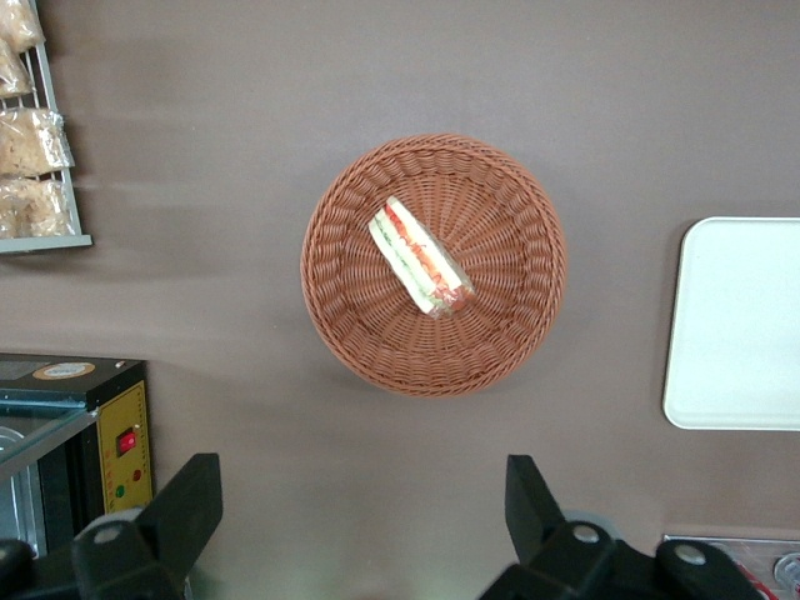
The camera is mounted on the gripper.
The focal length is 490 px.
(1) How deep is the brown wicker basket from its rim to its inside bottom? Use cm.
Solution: approximately 4.5 cm
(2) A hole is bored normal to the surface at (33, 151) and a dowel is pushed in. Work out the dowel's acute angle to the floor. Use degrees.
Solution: approximately 82 degrees
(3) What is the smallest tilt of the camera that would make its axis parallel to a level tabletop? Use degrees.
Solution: approximately 79 degrees
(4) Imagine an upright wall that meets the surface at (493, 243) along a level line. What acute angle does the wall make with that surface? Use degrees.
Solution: approximately 89 degrees
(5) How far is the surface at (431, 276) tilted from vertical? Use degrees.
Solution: approximately 55 degrees
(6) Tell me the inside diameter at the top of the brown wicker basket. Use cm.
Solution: approximately 27.4 cm
